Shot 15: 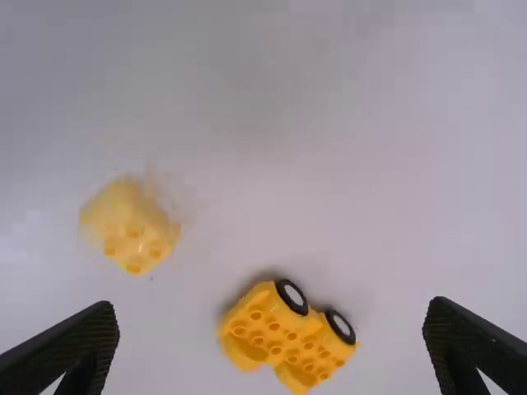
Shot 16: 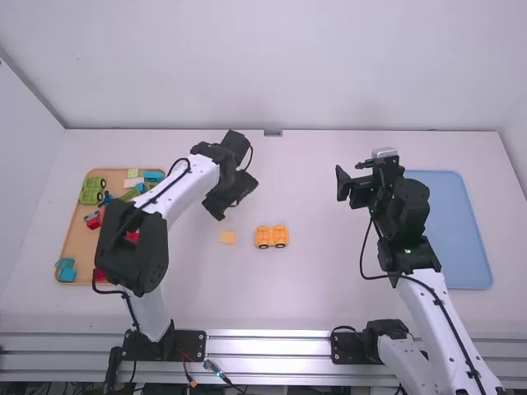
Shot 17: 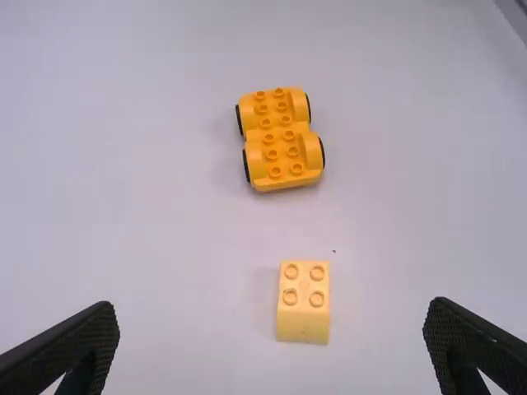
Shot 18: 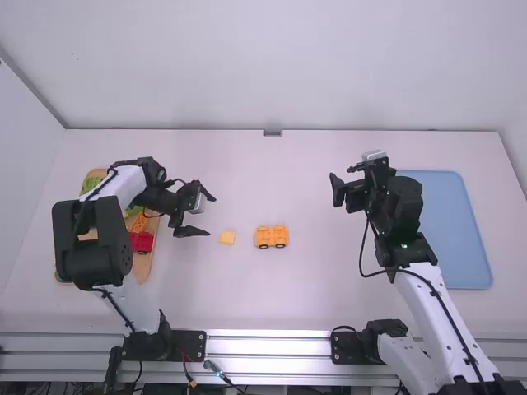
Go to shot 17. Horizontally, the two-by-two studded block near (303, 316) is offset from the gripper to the right.
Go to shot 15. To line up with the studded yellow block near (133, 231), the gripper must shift left.
